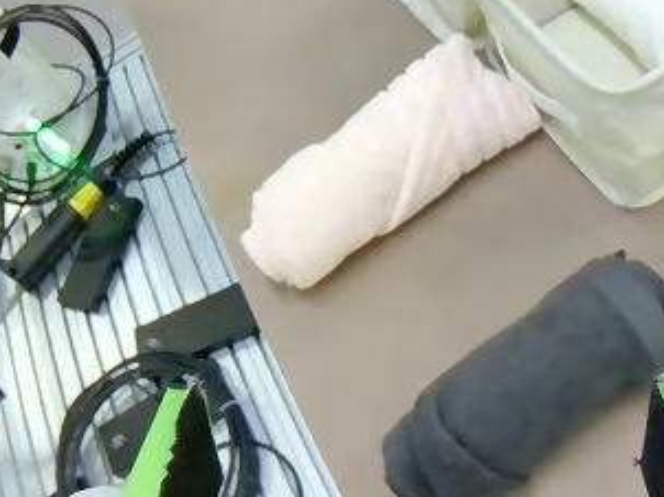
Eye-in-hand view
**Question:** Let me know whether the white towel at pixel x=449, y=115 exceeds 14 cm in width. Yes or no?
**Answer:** no

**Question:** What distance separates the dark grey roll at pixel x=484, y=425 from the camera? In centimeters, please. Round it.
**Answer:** ~45 cm

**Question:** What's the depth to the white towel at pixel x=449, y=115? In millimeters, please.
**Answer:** ~604 mm

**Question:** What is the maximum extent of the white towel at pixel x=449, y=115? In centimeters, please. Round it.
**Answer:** ~24 cm

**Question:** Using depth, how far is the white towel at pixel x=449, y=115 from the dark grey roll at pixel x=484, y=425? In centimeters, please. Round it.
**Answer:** ~25 cm

